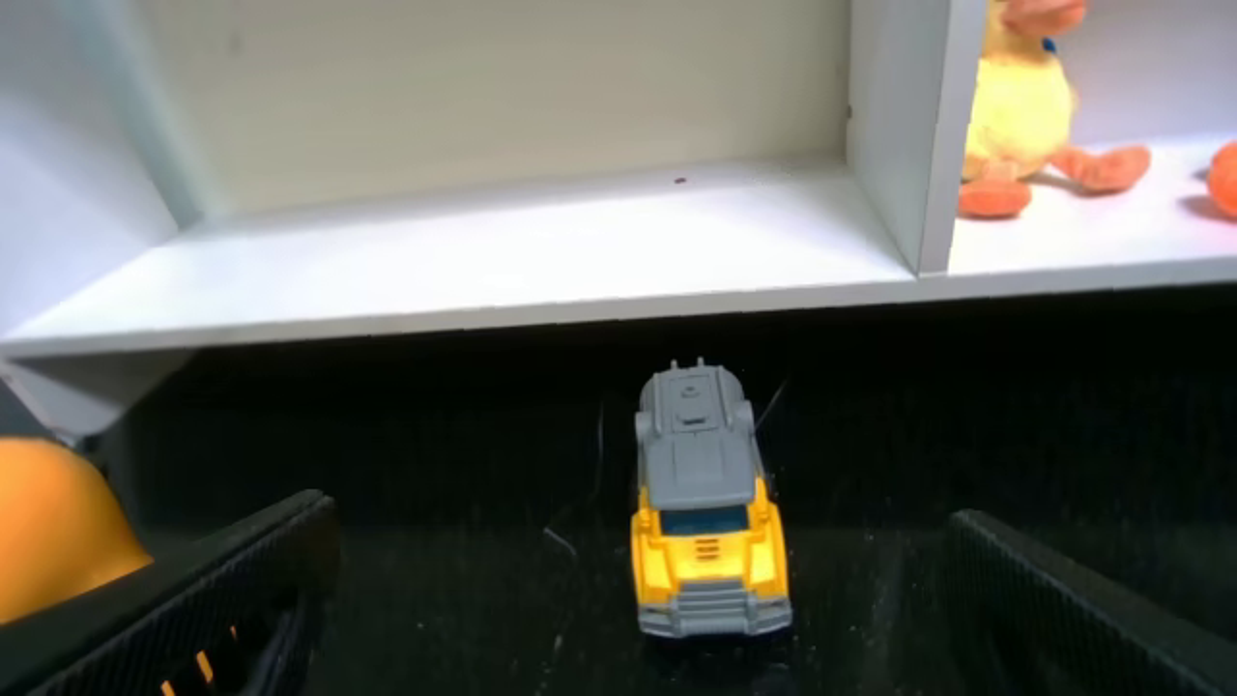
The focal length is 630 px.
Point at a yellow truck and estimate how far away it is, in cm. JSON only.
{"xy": [706, 521], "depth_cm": 22.9}
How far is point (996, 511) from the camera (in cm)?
27.7
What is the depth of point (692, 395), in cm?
26.6
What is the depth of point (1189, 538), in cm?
25.2
